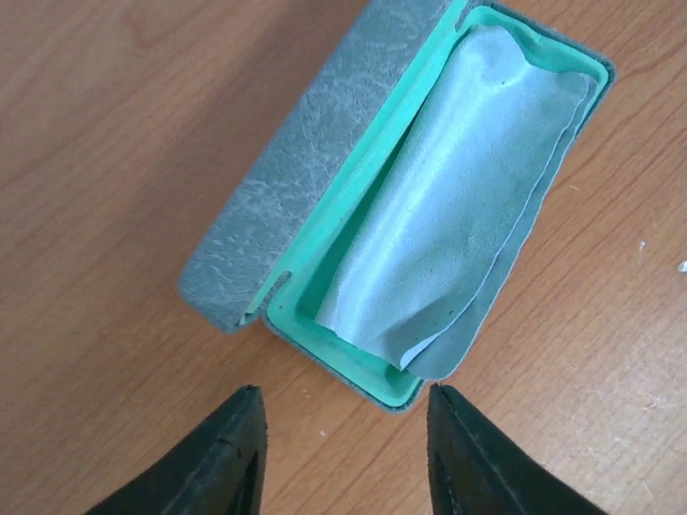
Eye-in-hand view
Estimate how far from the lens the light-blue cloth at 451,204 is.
16.0 cm
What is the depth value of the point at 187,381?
17.0 cm
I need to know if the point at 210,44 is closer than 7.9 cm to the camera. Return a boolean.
False
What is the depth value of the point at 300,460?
16.3 cm
